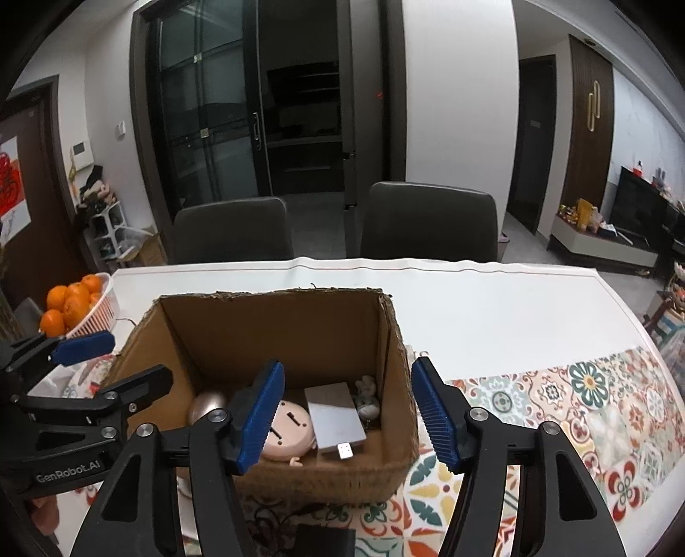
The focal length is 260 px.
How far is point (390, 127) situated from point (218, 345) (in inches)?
49.10

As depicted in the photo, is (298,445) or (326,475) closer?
(326,475)

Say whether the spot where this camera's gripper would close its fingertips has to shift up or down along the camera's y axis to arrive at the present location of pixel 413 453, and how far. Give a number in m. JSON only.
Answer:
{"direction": "down", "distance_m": 0.041}

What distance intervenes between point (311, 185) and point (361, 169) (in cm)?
184.7

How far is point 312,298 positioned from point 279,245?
415 millimetres

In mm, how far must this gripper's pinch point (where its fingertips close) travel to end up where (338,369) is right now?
156

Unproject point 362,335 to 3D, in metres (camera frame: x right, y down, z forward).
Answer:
(0.015, 0.038, 0.249)

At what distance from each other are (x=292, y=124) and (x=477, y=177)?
251.8 centimetres

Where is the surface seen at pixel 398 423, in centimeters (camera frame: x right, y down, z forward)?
(3.5, 8.7, 16.1)

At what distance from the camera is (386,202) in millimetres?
663

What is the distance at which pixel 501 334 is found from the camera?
1.182ft

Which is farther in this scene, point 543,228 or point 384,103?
point 543,228

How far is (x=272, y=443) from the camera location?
216 mm

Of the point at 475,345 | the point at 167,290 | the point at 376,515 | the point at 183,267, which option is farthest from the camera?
the point at 183,267

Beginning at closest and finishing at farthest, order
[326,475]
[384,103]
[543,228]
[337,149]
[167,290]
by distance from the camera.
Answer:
1. [326,475]
2. [167,290]
3. [384,103]
4. [543,228]
5. [337,149]

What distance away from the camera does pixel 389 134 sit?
113.8 cm

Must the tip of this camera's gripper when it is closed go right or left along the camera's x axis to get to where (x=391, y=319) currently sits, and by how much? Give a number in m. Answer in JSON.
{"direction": "right", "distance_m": 0.032}

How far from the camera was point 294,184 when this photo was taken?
3.035 metres

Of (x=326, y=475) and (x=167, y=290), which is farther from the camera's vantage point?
(x=167, y=290)

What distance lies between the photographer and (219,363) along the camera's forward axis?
28.1 centimetres

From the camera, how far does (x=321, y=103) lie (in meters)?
2.526

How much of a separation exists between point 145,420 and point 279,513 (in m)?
0.157

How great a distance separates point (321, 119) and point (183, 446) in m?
3.387

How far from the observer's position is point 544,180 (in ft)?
6.478

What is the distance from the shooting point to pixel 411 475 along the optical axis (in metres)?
0.218

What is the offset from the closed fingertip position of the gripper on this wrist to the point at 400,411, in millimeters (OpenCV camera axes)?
(34, 38, 27)

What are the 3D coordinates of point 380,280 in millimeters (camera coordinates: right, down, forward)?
(63, -28, 487)
